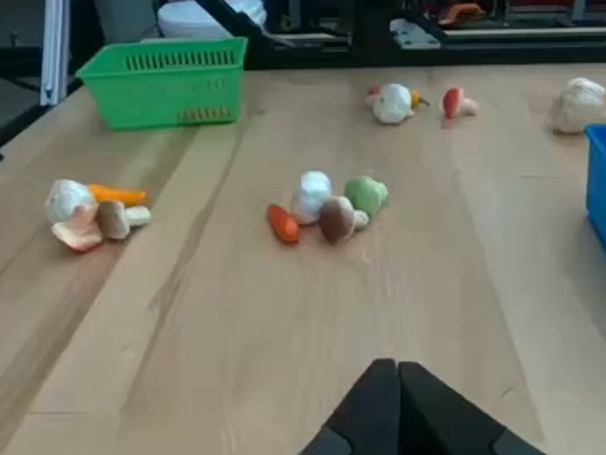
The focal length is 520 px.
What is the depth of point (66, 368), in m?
0.263
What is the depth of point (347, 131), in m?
0.496
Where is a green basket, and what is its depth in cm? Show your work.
Position in the image: (161, 83)
Edges: (88, 88), (241, 78)
Apparent size = √((241 - 88)² + (88 - 78)²) = 153 px
Real size ≈ 14.2 cm
Distance from the camera = focal length × real size / apparent size = 520 × 14.2 / 153 = 48.3 cm
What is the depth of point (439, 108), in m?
0.536
